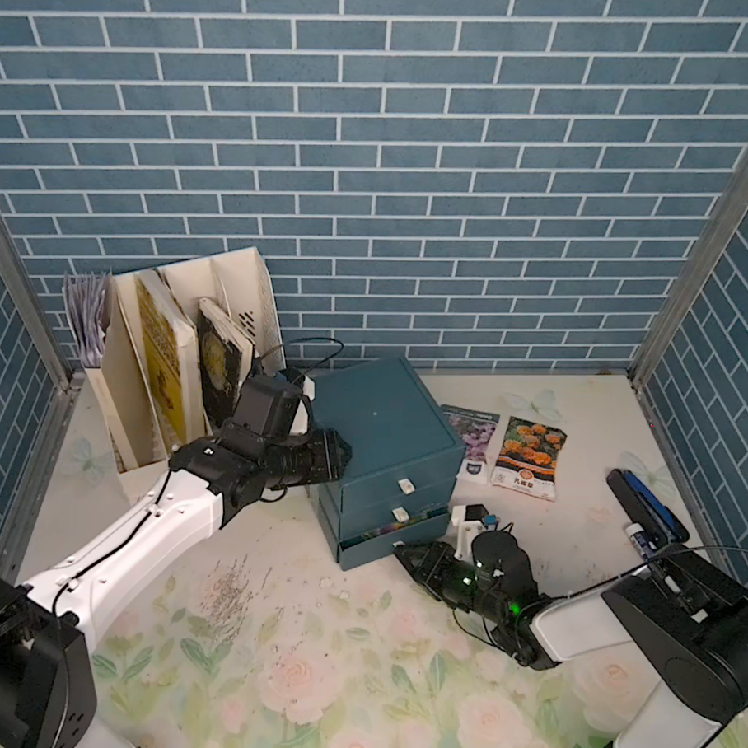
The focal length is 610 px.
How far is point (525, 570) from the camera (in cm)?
73.4
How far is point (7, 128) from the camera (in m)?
0.894
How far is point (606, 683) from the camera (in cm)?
85.7
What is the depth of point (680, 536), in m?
0.979
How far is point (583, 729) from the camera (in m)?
0.819
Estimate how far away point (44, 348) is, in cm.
118.5
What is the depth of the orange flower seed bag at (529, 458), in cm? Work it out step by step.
Physical size: about 11.4 cm
Edges: (498, 448), (560, 468)
Size in pixels = sqrt((560 - 498)^2 + (468 - 448)^2) = 65 px
Depth = focal length * physical size / size in pixels = 610 * 11.4 / 65 = 107.0 cm
